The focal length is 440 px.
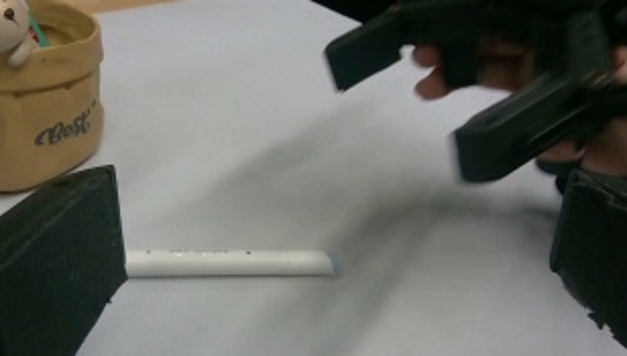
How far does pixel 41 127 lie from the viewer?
20.9 cm

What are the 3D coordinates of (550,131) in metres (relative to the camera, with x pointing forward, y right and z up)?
(0.143, 0.075, 0.015)

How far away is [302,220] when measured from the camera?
10.48 inches

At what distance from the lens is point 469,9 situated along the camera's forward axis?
205 millimetres

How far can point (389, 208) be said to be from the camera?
0.299 meters

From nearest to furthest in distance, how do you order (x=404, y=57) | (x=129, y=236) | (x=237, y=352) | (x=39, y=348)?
(x=39, y=348), (x=237, y=352), (x=129, y=236), (x=404, y=57)

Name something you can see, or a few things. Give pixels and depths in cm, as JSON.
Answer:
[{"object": "white pen", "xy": [233, 261], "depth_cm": 21.5}, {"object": "tan pouch-shaped holder", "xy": [11, 106], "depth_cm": 19.4}]

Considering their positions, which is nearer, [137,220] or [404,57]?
[137,220]

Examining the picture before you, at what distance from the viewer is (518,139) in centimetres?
13.9

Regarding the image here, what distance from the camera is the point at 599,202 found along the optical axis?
0.255ft

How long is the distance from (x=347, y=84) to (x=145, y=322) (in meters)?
0.148

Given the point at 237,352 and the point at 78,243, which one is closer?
the point at 78,243

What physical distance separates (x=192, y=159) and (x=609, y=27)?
22.7 centimetres

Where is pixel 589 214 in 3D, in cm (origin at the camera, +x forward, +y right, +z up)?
(8.0, 4.8, -0.6)

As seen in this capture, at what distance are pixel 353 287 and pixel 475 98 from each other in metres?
0.339

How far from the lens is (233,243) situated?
238mm

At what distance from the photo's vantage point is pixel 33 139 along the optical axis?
0.209 m

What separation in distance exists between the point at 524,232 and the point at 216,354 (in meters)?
0.234
